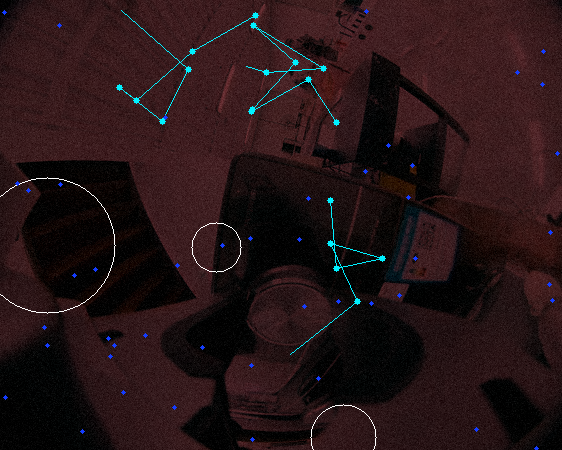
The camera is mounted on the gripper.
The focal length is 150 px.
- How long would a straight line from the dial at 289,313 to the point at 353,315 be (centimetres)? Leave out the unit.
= 4
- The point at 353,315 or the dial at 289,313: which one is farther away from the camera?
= dial at 289,313
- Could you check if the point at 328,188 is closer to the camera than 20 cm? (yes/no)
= yes
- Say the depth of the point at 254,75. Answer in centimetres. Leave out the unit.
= 377
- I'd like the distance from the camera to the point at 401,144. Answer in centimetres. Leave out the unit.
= 73
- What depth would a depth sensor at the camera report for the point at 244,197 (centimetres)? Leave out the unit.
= 10
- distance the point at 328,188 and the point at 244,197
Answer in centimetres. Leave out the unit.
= 6
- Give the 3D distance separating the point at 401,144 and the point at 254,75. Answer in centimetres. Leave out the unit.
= 573
